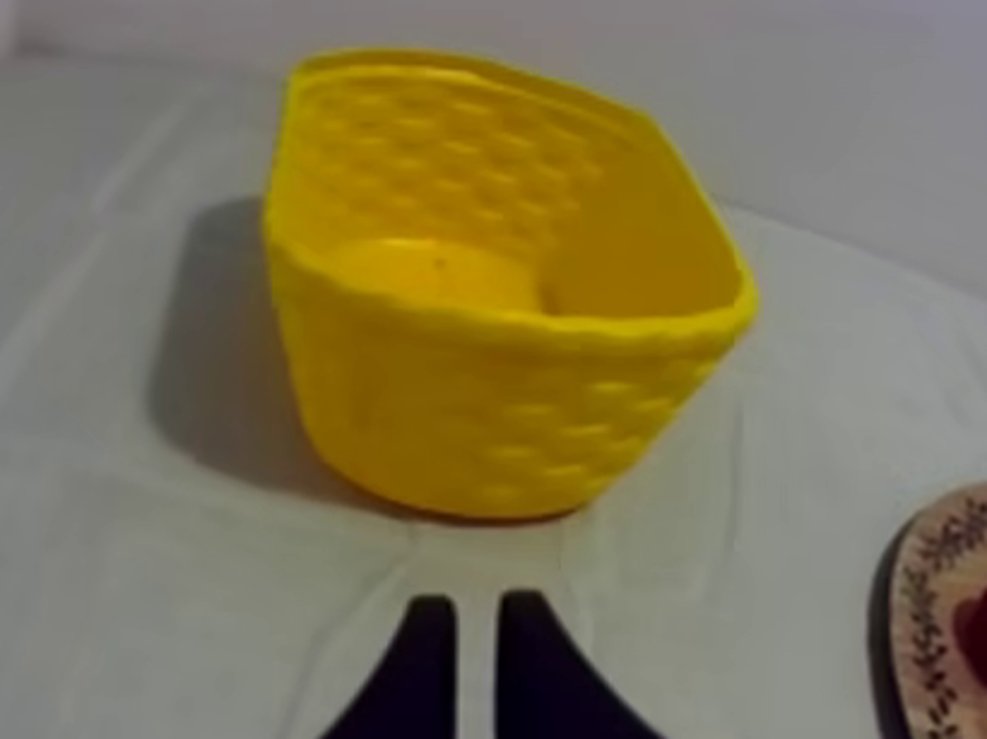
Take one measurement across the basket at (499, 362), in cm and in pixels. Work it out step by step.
Physical size ≈ 17.7 cm
Edges: (267, 253), (739, 335)
Size in the image = √((739 − 267)² + (335 − 253)²) = 479 px
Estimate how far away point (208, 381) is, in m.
0.426
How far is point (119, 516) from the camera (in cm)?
35.6
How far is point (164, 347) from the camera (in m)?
0.436
